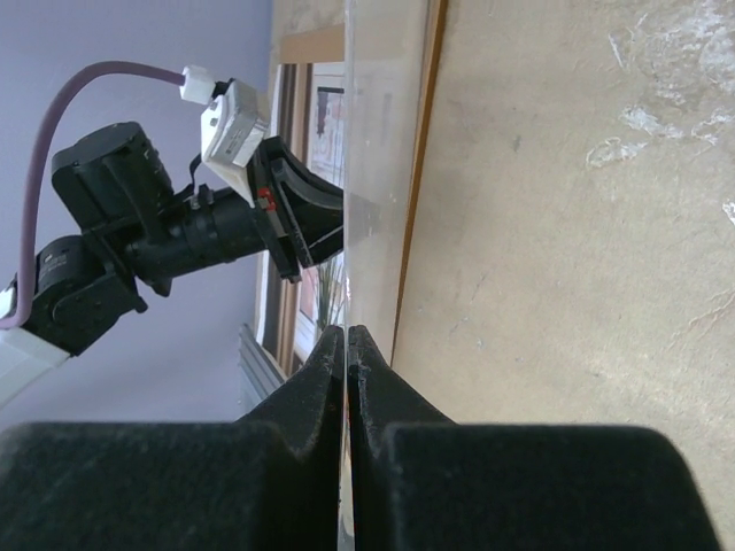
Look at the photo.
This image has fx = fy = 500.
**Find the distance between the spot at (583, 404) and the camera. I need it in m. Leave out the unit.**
0.28

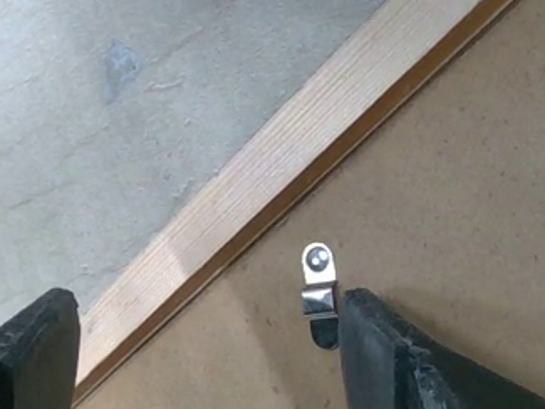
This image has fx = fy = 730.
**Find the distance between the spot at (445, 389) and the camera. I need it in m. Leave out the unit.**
0.09

